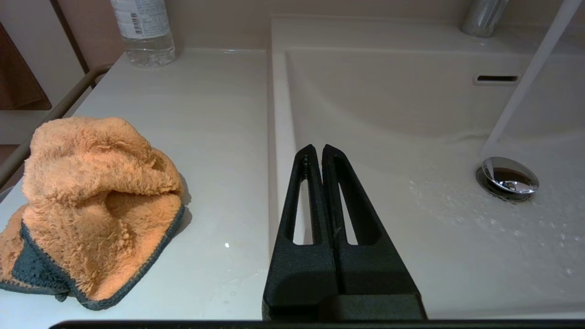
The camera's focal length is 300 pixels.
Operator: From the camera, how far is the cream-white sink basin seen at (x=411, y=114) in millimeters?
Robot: 425 mm.
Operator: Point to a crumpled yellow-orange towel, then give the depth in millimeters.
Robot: (x=91, y=206), 181 mm
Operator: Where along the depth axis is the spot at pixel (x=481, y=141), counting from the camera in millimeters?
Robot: 416 mm.
